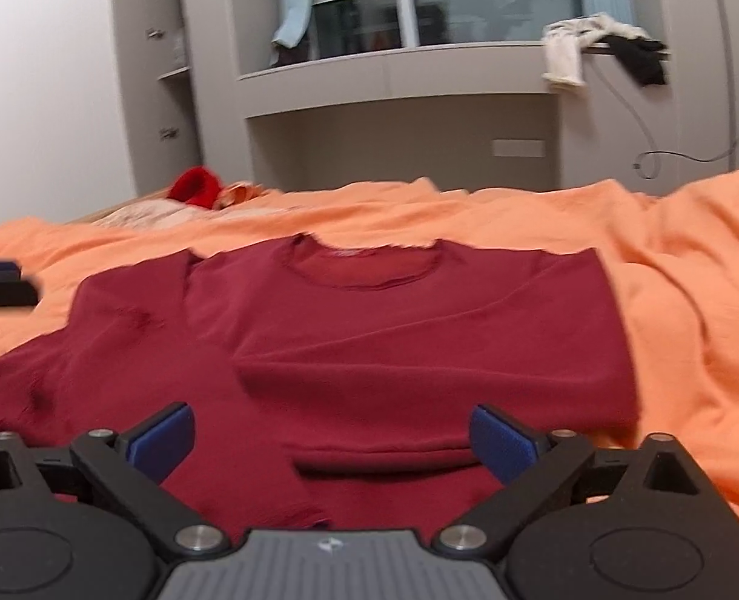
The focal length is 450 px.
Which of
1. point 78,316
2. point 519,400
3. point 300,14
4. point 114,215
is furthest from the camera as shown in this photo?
point 300,14

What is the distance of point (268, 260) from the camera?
1.418 feet

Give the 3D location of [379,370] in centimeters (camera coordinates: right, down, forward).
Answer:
(0.5, 3.5, 22.4)

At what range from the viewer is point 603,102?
53.48 inches

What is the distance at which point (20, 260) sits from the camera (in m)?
0.594

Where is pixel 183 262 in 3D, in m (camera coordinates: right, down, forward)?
(-0.201, -0.041, 0.458)

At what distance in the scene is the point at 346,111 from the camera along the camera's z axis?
2246mm

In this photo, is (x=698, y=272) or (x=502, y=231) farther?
(x=502, y=231)

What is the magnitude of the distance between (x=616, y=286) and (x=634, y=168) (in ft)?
4.753

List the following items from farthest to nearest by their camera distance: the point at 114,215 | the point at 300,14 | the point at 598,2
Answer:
1. the point at 300,14
2. the point at 598,2
3. the point at 114,215

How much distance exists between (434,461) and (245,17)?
2.216 meters

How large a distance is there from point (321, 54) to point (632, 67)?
5.647 ft

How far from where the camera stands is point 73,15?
4.635ft

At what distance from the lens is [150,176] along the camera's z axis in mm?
2049

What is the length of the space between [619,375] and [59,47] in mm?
2228

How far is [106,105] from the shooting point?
1.728 m

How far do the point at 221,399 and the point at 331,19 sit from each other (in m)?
2.624

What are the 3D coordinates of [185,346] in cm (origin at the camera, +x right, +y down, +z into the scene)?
(-11.7, 3.0, 27.0)

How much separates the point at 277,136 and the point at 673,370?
7.275 feet

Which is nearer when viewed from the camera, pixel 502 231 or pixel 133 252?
pixel 502 231

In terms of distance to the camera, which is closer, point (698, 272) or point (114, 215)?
point (698, 272)

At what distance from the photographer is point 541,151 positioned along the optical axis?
2.002 m

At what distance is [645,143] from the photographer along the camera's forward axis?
4.439ft
